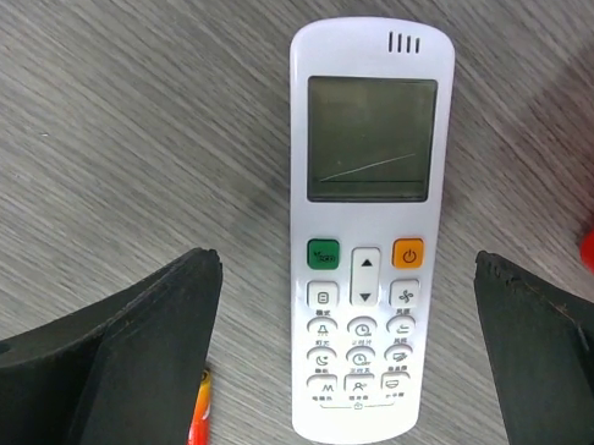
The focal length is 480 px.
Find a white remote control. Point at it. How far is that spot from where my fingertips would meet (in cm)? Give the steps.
Where the fingertips would meet: at (347, 265), depth ≈ 14.9 cm
White remote control: at (372, 78), depth ≈ 13.2 cm
Forward = object depth - fingertip depth = 13.2 - 14.9 = -1.7 cm
Right of the fingertips ≈ 0.7 cm
Down from the fingertips ≈ -5.3 cm
Distance = sqrt(forward^2 + right^2 + down^2) = sqrt((-1.7)^2 + 0.7^2 + (-5.3)^2) = 5.6 cm
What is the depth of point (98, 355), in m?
0.08
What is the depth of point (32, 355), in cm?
7.2
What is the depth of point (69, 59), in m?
0.14
